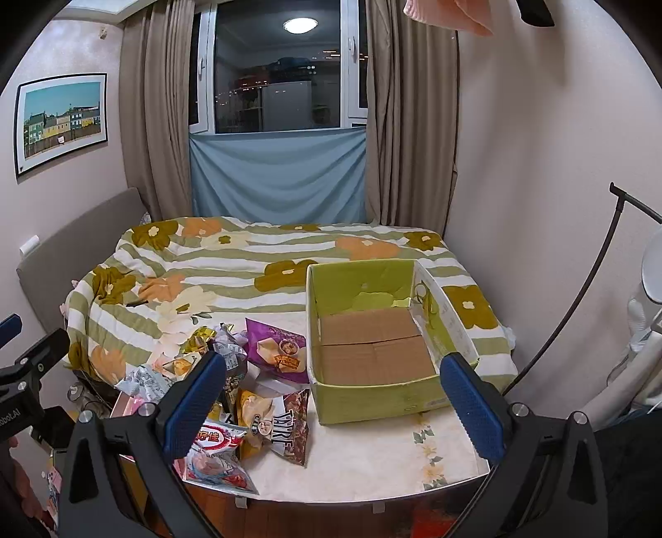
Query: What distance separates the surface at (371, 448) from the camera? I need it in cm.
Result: Looks like 33.1 centimetres.
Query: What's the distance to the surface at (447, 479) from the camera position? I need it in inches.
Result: The camera is 10.4 inches from the surface at (447, 479).
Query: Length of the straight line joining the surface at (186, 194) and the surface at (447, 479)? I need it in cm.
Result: Just about 186.7 centimetres.
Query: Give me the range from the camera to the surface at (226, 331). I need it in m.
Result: 0.401 metres.
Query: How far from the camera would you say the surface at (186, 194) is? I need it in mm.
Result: It's 1433 millimetres away.
